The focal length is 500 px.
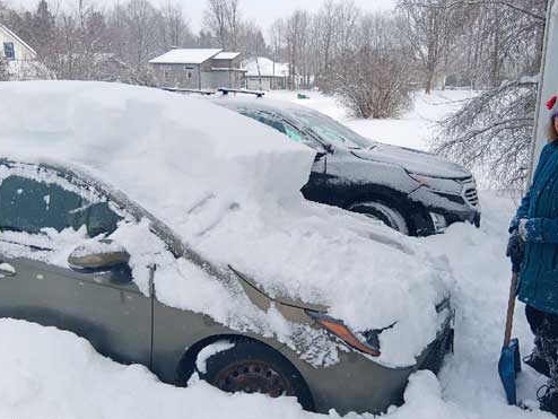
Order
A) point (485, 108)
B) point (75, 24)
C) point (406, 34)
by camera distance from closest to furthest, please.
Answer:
1. point (485, 108)
2. point (75, 24)
3. point (406, 34)

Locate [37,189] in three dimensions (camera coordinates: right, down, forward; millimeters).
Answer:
(-1442, -122, 3031)

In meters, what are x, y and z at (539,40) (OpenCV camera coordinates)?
(5.02, -3.27, 9.44)

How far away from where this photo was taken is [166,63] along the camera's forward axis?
193ft

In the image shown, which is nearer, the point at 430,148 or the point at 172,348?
the point at 172,348

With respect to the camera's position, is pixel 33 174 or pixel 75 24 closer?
pixel 33 174

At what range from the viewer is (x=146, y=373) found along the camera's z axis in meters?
2.76

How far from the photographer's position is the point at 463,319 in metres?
3.99

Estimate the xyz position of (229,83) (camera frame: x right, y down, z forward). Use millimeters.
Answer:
(-5868, -15143, 59844)

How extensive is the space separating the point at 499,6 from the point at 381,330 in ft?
29.8

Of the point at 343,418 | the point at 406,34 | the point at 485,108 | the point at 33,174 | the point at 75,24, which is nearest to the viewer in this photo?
the point at 343,418

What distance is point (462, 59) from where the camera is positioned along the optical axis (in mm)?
11790

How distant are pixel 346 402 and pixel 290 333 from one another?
46 cm

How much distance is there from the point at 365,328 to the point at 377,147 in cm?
445

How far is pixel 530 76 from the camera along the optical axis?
9431mm

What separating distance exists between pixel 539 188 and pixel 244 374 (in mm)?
1966

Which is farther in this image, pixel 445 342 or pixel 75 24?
pixel 75 24

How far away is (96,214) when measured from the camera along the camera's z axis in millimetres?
2899

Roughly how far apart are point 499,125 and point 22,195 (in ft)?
28.1

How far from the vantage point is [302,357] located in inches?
99.4

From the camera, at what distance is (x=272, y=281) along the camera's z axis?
2622 millimetres

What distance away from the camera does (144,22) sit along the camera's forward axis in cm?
7892

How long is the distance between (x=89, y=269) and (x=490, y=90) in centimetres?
910
